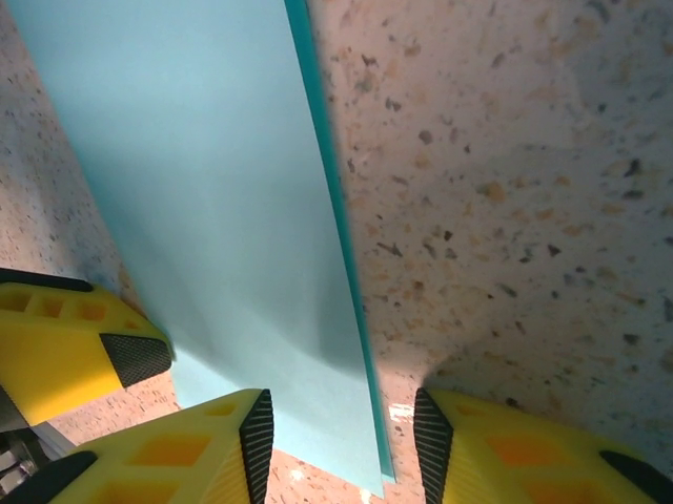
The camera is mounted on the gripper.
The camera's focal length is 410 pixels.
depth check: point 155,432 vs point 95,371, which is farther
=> Point 95,371 is farther.
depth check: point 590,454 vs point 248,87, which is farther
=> Point 248,87 is farther.
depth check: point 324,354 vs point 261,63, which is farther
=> Point 324,354 is farther.
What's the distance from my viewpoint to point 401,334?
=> About 0.088 metres from the camera.
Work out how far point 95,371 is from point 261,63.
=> Straight line: 0.125 metres.
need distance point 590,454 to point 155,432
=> Looks like 0.069 metres.
